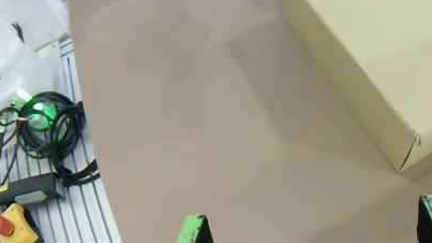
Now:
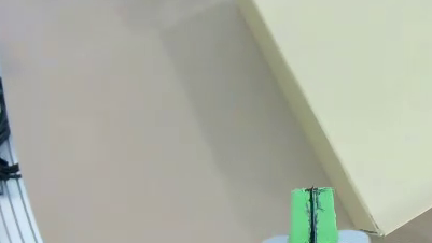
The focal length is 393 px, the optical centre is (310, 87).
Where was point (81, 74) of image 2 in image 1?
[162, 73]
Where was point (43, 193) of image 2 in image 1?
[120, 171]
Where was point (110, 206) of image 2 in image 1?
[189, 172]
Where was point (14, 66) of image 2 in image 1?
[93, 74]
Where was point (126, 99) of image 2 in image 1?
[205, 86]
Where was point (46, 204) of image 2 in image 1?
[123, 181]
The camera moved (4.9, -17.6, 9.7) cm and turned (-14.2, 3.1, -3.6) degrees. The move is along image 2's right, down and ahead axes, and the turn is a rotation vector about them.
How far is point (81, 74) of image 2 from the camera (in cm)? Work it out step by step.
Same point in image 1: (162, 73)
Lens distortion: too large to triangulate
Estimated depth ≈ 49.5 cm
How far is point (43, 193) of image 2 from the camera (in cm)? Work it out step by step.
Same point in image 1: (120, 171)
Lens distortion: too large to triangulate
Estimated depth ≈ 45.1 cm
